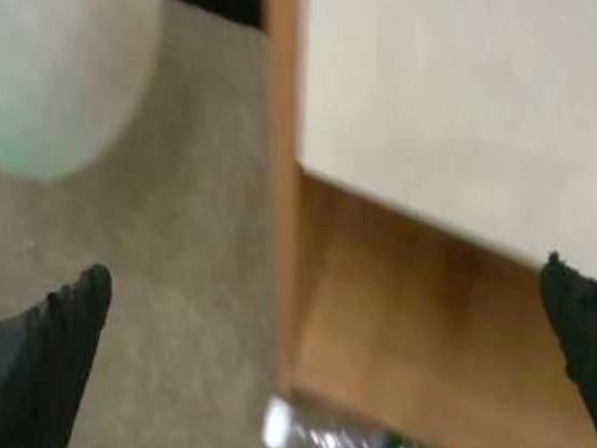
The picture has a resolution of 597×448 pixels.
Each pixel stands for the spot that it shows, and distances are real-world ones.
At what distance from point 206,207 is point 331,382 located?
23.1cm

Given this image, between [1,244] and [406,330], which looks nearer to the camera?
[406,330]

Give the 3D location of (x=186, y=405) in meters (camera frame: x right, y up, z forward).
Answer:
(-0.106, -0.128, 0.487)

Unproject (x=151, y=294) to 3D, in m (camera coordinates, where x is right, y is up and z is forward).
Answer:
(-0.151, -0.055, 0.536)

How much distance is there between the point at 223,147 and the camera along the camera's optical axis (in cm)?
60.9

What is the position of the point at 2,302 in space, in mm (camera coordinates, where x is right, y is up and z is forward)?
(-304, -61, 531)

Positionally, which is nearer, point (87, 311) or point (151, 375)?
point (87, 311)

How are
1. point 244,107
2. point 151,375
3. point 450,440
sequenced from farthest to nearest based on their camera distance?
1. point 244,107
2. point 151,375
3. point 450,440

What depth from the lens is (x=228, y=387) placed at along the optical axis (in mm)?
493

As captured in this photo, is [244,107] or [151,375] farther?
[244,107]

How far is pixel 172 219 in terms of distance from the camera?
0.572 m

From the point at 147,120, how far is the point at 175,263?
5.96 inches

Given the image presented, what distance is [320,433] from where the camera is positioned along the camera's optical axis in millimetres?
473

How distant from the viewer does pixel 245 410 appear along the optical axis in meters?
0.483

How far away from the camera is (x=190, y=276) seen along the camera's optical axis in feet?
1.784

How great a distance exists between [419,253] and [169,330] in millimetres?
248

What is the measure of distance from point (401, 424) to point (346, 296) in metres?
0.093

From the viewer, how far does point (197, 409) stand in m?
0.485

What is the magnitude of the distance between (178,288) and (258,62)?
0.802 ft

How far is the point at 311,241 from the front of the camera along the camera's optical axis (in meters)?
0.355

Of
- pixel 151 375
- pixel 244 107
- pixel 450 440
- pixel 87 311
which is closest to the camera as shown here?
pixel 87 311

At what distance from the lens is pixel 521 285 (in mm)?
458

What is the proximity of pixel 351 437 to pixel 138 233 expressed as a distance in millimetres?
279
